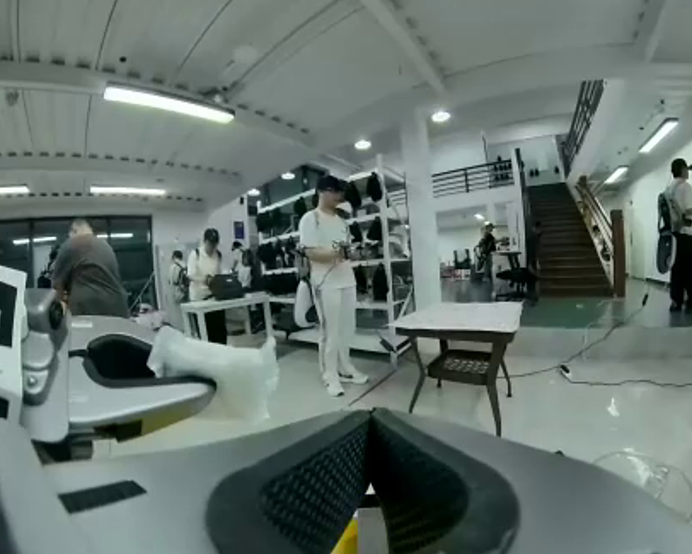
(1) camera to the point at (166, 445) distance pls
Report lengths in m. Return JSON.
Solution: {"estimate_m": 1.31}
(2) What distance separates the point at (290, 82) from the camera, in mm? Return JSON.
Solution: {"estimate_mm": 2141}
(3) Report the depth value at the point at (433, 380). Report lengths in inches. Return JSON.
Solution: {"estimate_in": 73}
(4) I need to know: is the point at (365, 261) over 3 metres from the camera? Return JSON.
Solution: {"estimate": false}
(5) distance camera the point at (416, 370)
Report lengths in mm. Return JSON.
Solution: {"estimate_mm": 2092}
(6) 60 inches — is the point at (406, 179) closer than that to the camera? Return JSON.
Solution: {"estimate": false}
